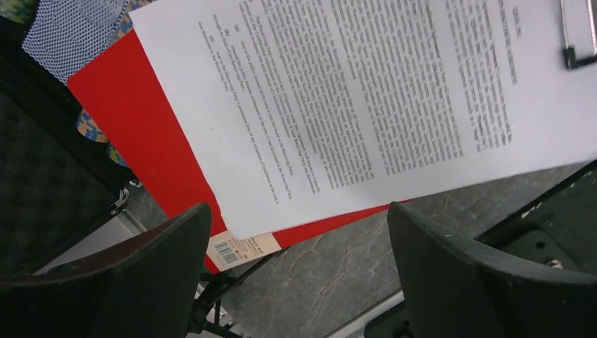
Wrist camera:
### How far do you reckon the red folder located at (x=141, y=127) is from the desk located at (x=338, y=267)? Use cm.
around 23.7 centimetres

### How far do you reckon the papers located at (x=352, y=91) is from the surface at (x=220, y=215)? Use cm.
around 16.8 centimetres

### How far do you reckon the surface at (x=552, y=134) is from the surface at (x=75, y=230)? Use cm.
around 41.9 centimetres

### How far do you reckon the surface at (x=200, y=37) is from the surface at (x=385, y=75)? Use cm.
around 14.5 centimetres

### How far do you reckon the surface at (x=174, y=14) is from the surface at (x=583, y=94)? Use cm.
around 29.7 centimetres

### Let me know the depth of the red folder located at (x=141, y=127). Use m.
around 0.274 metres

